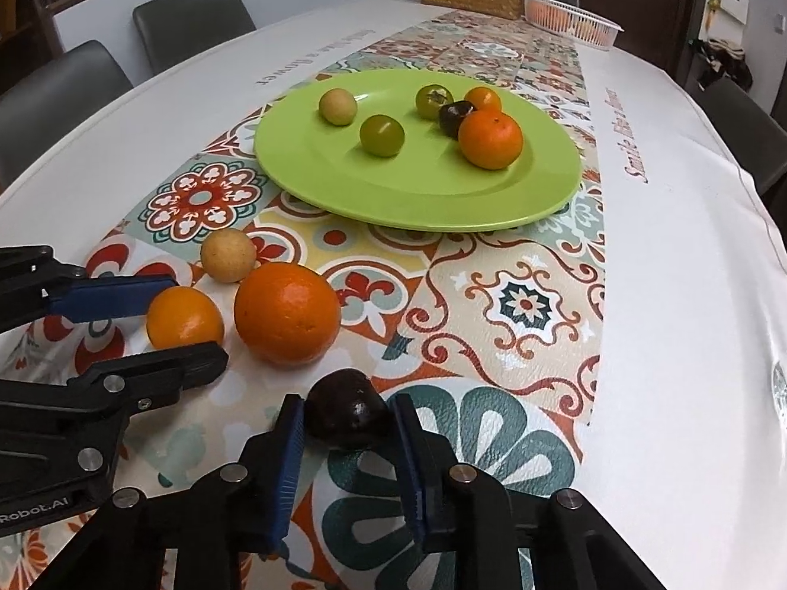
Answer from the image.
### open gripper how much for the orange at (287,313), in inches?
Looks like 1.6 inches.

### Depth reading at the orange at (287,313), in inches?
Close to 4.7 inches.

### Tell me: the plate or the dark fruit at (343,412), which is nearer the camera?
The dark fruit.

